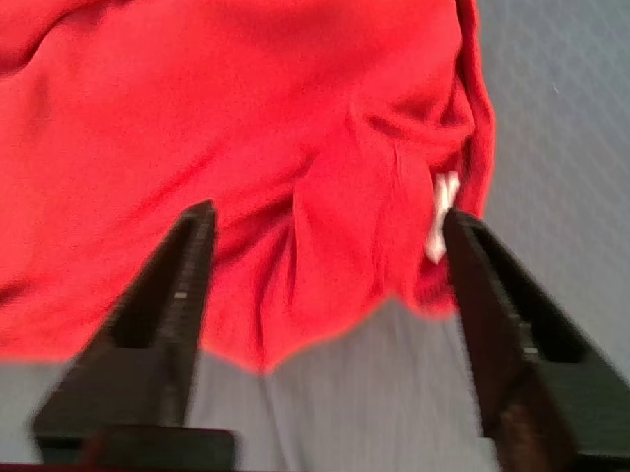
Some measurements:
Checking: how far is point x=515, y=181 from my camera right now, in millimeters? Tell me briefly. The distance between the lens and point x=515, y=181 is 183 mm.
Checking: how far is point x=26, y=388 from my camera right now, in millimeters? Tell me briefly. The distance between the lens and point x=26, y=388 is 188 mm.
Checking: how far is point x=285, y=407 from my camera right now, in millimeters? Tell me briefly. The distance between the lens and point x=285, y=407 is 196 mm.
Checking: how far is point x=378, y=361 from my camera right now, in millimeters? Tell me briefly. The distance between the lens and point x=378, y=361 is 196 mm.
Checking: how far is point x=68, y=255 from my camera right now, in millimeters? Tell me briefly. The distance between the lens and point x=68, y=255 is 145 mm.
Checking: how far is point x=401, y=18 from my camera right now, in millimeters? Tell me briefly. The distance between the lens and point x=401, y=18 is 132 mm.
